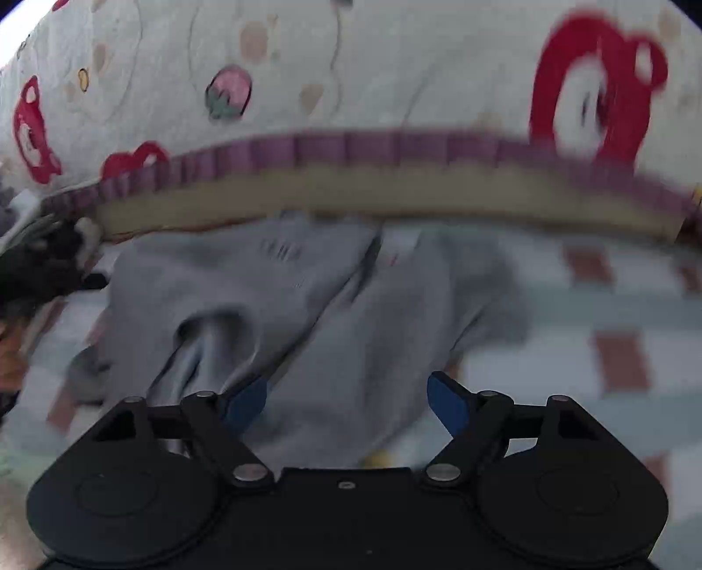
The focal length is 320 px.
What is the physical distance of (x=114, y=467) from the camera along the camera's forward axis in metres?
0.047

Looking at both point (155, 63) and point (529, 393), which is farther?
point (155, 63)

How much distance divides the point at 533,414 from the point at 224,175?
428 mm

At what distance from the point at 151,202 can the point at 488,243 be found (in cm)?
50.2

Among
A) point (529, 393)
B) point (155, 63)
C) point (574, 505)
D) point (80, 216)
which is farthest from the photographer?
point (80, 216)

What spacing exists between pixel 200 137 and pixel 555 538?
457 millimetres

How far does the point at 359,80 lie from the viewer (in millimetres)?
272

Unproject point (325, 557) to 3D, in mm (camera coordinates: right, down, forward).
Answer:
(-3, 38, 36)

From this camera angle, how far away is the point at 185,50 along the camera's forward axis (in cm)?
25.7

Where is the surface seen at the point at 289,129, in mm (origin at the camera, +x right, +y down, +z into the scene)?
(-63, -193, 328)

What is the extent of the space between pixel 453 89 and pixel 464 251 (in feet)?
0.574

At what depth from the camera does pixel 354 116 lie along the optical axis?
0.999 ft

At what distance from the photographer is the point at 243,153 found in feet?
1.184

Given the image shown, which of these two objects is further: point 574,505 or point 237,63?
point 237,63

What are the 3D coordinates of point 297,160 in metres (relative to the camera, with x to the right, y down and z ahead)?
(-0.058, -0.166, 0.359)

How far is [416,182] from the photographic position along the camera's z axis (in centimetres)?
35.4

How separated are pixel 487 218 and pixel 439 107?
6.06 inches

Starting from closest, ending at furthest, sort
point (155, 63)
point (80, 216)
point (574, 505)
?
point (574, 505) → point (155, 63) → point (80, 216)

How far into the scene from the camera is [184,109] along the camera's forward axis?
1.044 ft

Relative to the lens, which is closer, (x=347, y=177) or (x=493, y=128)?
(x=493, y=128)

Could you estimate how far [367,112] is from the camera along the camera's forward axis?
29.8 cm

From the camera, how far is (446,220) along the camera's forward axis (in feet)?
1.234

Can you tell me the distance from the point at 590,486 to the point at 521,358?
0.233m
